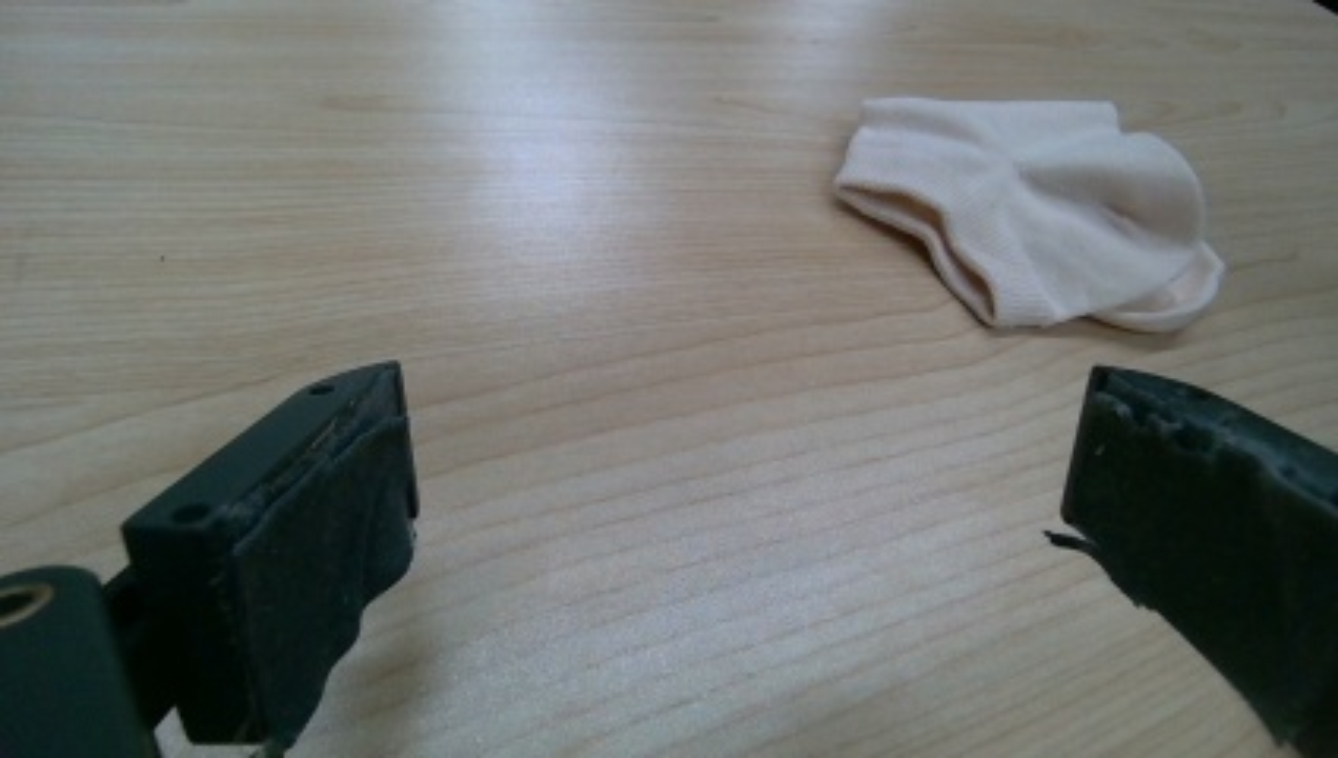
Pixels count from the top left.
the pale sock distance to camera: 19.1 centimetres
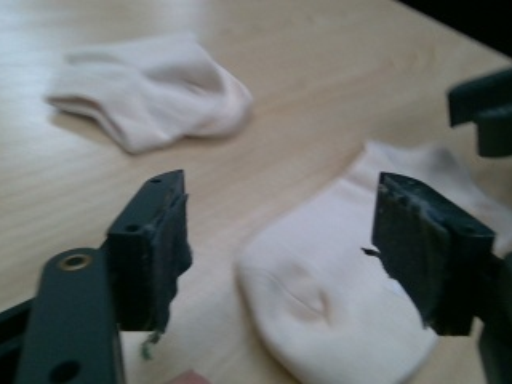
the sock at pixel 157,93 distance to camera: 19.5 centimetres
